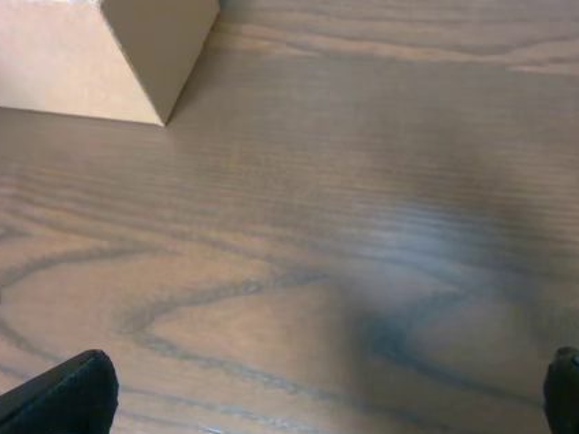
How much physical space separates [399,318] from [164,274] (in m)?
0.139

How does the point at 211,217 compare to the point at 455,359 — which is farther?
the point at 211,217

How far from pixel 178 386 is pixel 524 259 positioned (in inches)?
8.06

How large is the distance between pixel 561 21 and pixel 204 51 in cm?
28.7

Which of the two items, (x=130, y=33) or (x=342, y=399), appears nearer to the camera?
(x=342, y=399)

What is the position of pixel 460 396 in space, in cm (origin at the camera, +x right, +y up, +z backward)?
(8.6, -9.0, -21.6)

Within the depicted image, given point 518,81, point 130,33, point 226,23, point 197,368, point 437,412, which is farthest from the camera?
point 226,23

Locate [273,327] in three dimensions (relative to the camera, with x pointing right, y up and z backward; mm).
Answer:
(-9, -61, -246)

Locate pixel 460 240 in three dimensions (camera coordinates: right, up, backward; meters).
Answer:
(0.102, -0.014, -0.256)

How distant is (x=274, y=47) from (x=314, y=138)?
101 millimetres

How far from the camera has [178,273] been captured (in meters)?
0.270

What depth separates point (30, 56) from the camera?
0.970 ft

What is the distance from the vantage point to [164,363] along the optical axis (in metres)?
0.244

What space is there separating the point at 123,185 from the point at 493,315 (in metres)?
0.246

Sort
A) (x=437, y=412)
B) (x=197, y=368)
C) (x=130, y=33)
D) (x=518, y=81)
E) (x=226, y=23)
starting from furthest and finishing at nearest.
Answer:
(x=226, y=23) > (x=518, y=81) > (x=130, y=33) > (x=197, y=368) > (x=437, y=412)

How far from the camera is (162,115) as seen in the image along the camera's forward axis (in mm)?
323

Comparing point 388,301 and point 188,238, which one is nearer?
point 388,301

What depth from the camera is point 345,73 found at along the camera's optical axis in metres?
0.336

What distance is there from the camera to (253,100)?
13.07 inches

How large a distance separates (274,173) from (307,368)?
12.8 cm

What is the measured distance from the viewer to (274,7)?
0.383 m

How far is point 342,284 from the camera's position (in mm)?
253

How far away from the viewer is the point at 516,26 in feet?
1.114
